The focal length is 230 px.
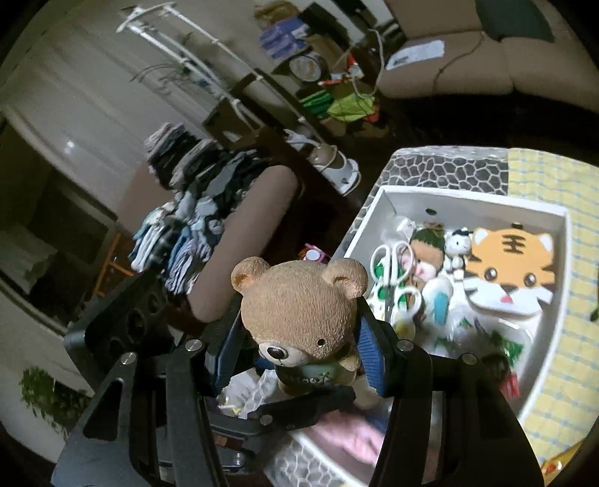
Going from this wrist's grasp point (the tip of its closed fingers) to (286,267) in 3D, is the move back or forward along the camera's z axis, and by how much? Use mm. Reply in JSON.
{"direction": "back", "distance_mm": 27}

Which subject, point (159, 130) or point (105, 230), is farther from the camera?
point (105, 230)

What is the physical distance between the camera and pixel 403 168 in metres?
0.49

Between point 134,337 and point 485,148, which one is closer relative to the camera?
point 134,337

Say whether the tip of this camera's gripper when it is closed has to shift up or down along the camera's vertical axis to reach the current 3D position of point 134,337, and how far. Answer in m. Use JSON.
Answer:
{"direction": "down", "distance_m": 0.020}

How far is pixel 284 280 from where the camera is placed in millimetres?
96

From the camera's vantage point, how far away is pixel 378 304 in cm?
33.0

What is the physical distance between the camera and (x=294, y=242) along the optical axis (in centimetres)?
102.1

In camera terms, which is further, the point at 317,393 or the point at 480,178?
the point at 480,178

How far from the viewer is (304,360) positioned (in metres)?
0.09

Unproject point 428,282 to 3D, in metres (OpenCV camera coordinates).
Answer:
(0.189, 0.059, 0.292)

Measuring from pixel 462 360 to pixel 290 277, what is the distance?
0.258 ft

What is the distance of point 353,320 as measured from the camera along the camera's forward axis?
9.6 centimetres

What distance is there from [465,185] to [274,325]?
448mm

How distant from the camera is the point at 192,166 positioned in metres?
0.93

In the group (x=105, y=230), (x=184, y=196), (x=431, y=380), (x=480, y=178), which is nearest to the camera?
(x=431, y=380)

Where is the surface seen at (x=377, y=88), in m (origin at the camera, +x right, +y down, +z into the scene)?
(0.374, -0.716, 0.866)

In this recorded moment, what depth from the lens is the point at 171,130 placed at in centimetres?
88.3

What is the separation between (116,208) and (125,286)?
1.45 metres

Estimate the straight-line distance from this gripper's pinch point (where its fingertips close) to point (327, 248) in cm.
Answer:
99.8

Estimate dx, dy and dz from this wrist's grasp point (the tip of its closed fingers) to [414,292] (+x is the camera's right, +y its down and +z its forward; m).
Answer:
(0.162, 0.034, 0.160)

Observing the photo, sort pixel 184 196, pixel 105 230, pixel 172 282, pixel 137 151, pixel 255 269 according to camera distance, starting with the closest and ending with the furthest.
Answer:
pixel 255 269 < pixel 172 282 < pixel 184 196 < pixel 137 151 < pixel 105 230

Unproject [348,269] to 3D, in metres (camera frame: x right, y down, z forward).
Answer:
(0.021, 0.012, 0.096)

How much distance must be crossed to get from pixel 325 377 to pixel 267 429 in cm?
4.2

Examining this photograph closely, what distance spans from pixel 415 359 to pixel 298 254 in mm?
995

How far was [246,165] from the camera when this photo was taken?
96.9 cm

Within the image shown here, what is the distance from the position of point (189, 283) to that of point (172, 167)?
1.785 ft
